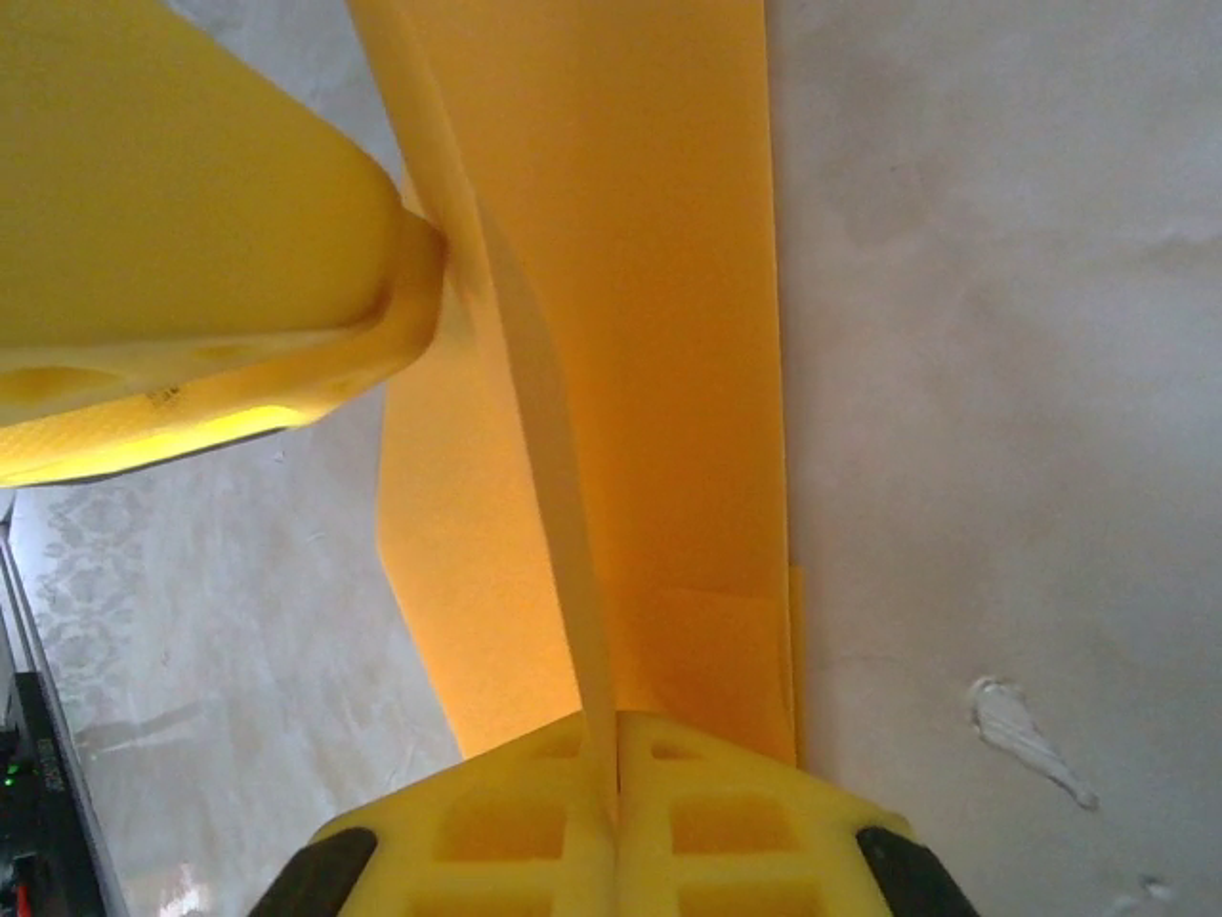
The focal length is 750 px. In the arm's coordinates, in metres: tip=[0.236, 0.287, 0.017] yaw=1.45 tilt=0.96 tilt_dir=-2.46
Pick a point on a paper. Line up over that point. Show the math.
Paper: pixel (650, 287)
Where the gripper would land: (661, 741)
Gap right in the image: about 0.004 m
Gap up in the image: about 0.061 m
Image right, in the arm's axes = (cos(yaw), sin(yaw)) = (cos(1.45), sin(1.45)) = (0.121, 0.993)
Image up, in the arm's axes = (-sin(yaw), cos(yaw)) = (-0.993, 0.121)
Move = gap right * image right + gap up * image up = 0.004 * (0.121, 0.993) + 0.061 * (-0.993, 0.121) = (-0.060, 0.011) m
Target = tip + move = (0.236, 0.287) + (-0.060, 0.011) = (0.176, 0.298) m
Distance to move = sqrt((-0.060)^2 + 0.011^2) = 0.061 m
Already lined up (within 0.02 m)? 0.061 >= 0.02, so no
